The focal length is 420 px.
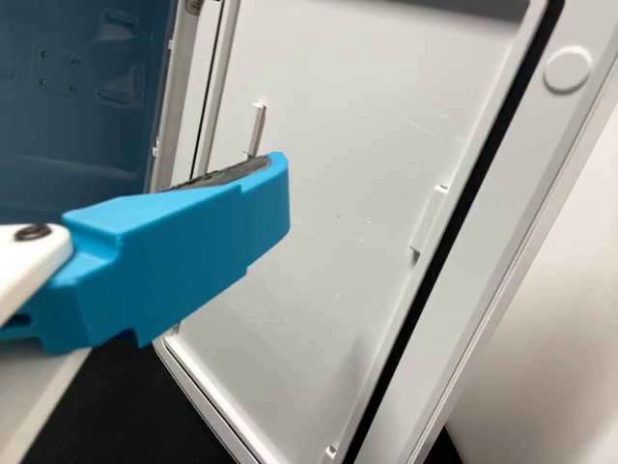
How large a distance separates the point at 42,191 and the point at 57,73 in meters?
0.144

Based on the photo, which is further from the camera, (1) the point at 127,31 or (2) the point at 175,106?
(1) the point at 127,31

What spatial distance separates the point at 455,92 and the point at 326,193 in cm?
8.9

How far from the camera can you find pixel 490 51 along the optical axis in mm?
177

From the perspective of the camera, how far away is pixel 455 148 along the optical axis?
19.0cm

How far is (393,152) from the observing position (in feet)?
0.700

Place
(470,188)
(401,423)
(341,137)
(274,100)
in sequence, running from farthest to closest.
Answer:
(274,100) > (341,137) > (401,423) > (470,188)

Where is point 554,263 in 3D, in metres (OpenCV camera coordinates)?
(0.214, 0.026, 0.365)

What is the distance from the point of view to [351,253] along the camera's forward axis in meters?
0.237

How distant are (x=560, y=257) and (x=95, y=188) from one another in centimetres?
52.8

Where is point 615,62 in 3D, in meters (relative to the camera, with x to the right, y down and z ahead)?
(0.104, -0.057, 0.141)

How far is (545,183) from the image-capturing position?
158mm

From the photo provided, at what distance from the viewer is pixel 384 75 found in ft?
0.702

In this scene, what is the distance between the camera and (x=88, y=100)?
0.501 m

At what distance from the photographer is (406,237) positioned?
0.693 feet

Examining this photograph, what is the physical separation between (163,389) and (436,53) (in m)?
0.341

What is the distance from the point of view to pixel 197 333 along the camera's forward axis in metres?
0.358

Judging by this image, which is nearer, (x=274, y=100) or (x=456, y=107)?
(x=456, y=107)

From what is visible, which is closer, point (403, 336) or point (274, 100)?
point (403, 336)

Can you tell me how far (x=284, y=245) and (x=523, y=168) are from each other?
0.153 m

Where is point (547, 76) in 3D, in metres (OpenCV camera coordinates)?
(0.088, -0.057, 0.155)

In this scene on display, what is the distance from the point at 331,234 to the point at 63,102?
414mm

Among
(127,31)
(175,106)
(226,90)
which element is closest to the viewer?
(226,90)
